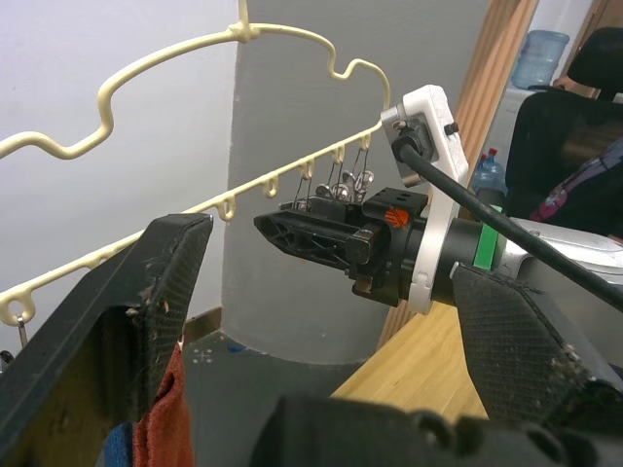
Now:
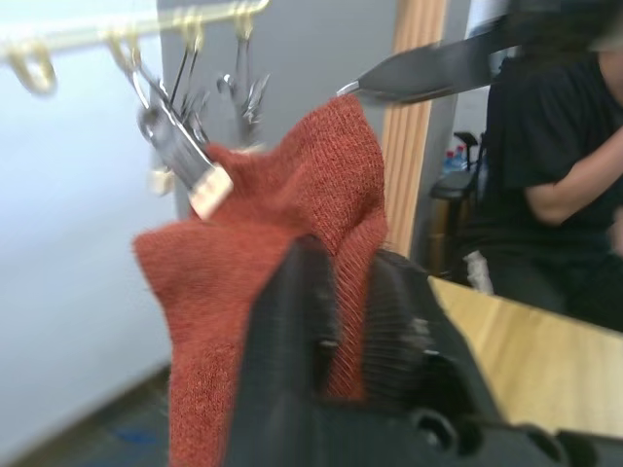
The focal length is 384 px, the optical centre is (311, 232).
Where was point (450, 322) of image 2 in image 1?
on the gripper
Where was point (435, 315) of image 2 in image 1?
on the gripper
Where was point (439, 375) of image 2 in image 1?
on the gripper
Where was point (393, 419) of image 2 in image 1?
on the gripper
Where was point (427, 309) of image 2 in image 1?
on the gripper
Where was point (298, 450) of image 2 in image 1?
on the gripper
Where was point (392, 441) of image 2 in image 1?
on the gripper
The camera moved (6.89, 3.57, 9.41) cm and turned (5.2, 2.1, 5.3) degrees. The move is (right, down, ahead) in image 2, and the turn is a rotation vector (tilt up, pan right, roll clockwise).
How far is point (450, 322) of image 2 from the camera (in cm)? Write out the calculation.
In image 1: it moves with the camera, so can't triangulate
Estimated depth ~ 7.2 cm
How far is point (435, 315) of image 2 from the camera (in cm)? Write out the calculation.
In image 1: it moves with the camera, so can't triangulate
Estimated depth ~ 7.3 cm
